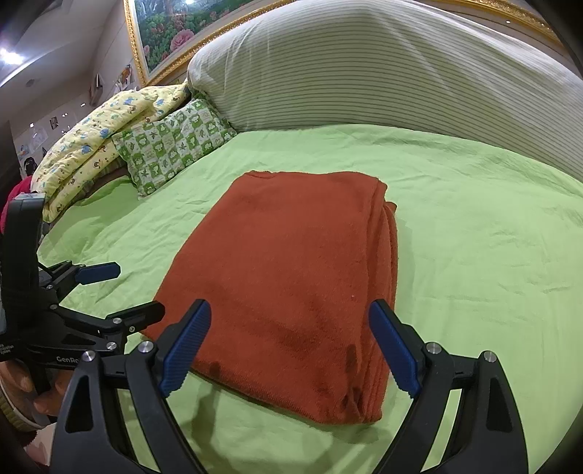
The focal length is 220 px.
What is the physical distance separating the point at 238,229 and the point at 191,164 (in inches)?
18.46

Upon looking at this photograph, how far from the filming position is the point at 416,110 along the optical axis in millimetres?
348

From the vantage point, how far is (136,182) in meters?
0.546

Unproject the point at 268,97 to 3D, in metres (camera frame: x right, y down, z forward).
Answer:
(-0.053, -0.380, 0.504)

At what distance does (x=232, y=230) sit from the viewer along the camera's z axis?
10.05 inches

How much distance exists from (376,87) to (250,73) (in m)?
0.334

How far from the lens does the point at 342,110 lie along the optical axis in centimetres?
43.5

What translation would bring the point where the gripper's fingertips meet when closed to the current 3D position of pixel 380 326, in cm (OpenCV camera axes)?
(4.3, 0.4, -3.3)

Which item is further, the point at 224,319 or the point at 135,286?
the point at 135,286

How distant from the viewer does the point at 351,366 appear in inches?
5.16

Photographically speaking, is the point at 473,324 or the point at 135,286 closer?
the point at 473,324

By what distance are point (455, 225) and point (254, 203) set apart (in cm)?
26.8

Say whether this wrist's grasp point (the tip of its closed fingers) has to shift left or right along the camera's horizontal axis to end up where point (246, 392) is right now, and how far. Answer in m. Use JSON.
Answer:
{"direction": "left", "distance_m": 0.033}

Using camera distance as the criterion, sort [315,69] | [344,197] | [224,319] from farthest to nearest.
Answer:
[315,69], [344,197], [224,319]

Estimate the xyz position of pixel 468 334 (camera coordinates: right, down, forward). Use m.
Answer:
(0.167, 0.086, 0.144)

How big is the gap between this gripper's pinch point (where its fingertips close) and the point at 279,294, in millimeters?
58

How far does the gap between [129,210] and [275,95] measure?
499 millimetres

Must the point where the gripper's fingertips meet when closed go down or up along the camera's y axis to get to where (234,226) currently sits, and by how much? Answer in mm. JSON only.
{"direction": "up", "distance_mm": 54}

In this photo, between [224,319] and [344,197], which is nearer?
[224,319]

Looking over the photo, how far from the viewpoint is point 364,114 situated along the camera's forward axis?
416mm

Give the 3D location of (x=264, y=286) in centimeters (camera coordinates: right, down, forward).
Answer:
(-2.1, 3.9, 19.4)

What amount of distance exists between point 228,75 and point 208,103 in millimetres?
157

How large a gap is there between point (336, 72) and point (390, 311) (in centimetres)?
49.3

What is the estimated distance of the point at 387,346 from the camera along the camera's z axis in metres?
0.086

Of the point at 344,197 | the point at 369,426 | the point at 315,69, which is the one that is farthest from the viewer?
the point at 315,69

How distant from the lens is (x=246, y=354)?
0.524ft

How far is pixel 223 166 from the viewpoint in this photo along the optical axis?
51.0 centimetres
